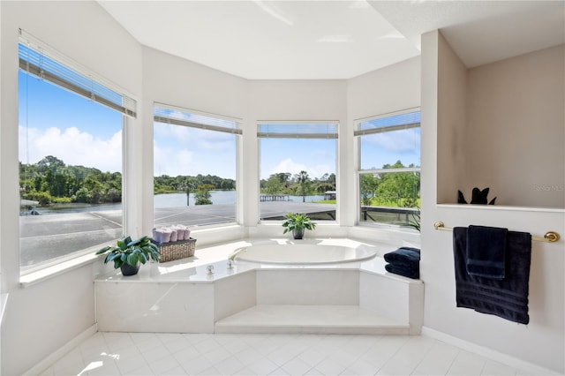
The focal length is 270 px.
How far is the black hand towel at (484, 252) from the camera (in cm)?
170.2
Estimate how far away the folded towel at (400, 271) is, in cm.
216.8
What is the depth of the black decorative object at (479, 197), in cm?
217.6
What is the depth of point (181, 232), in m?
2.85
